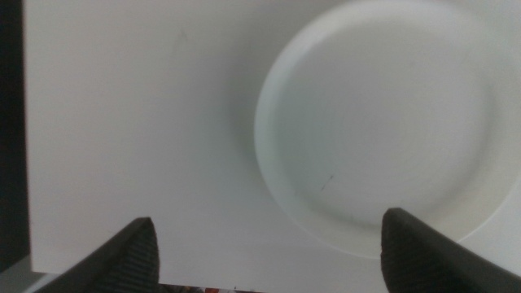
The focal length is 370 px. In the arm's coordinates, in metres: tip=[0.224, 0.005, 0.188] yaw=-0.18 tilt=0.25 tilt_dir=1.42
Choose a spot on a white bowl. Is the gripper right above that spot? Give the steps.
White bowl: at (378, 133)
Going straight down, the gripper lands at: (268, 164)
Offset right in the image ≈ 0.081 m
Offset up in the image ≈ 0.022 m
Image right, in the arm's axes = (cos(yaw), sin(yaw)) = (cos(-0.18), sin(-0.18)) = (0.984, -0.179)
Image up, in the arm's axes = (-sin(yaw), cos(yaw)) = (0.179, 0.984)
Move = offset right × image right + offset up × image up = 0.081 × (0.984, -0.179) + 0.022 × (0.179, 0.984) = (0.084, 0.007) m
New position = tip + move = (0.224, 0.005) + (0.084, 0.007) = (0.308, 0.012) m
Distance to move = √(0.084² + 0.007²) = 0.084 m
Lined up (within 0.02 m)? 0.084 ≥ 0.02, so no
